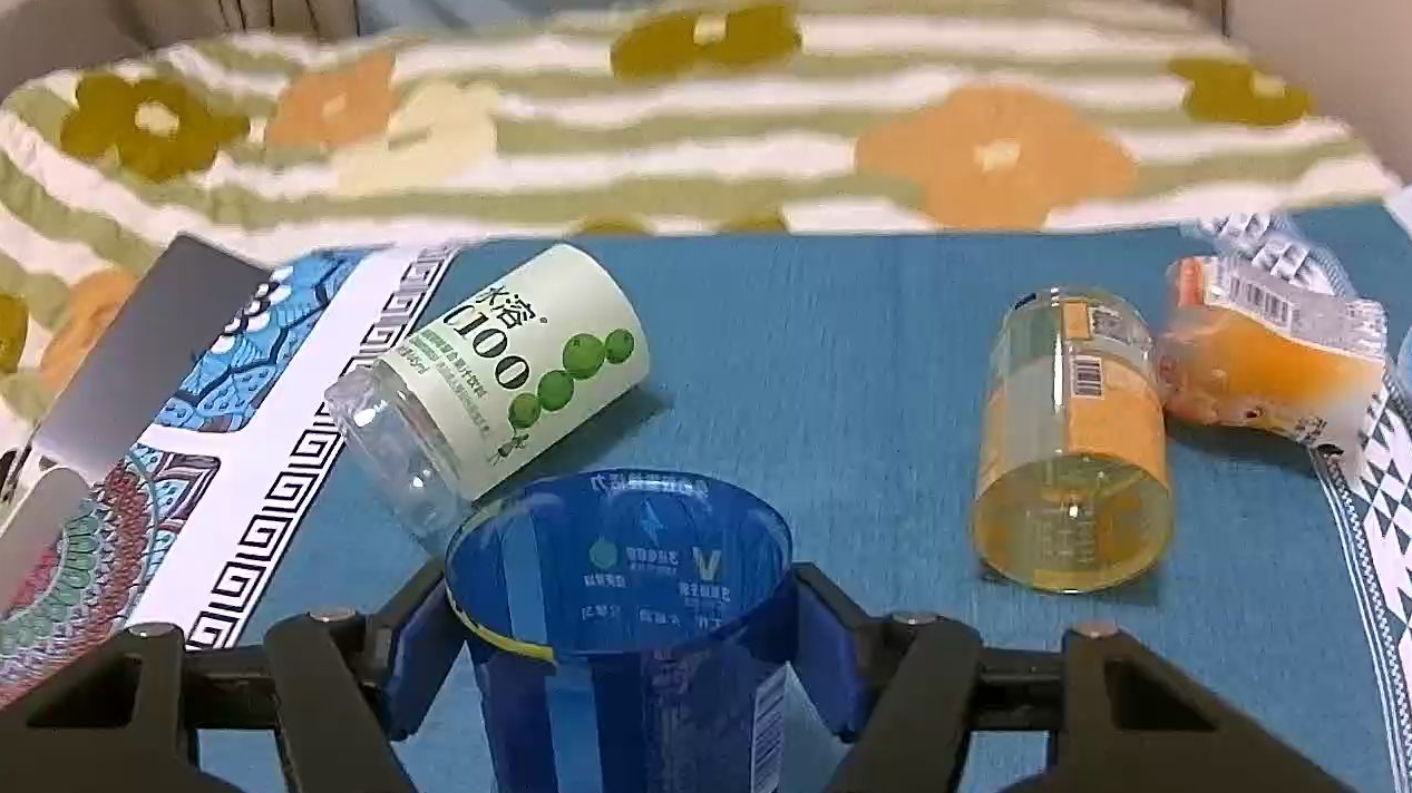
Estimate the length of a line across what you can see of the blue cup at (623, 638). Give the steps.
Actual size ~ 4.8 cm
Edge pixels: (469, 640), (793, 636)
Size in pixels = sqrt((793 - 469)**2 + (640 - 636)**2) = 324 px
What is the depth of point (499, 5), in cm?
153.6
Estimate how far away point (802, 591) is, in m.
0.119
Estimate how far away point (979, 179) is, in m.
0.720
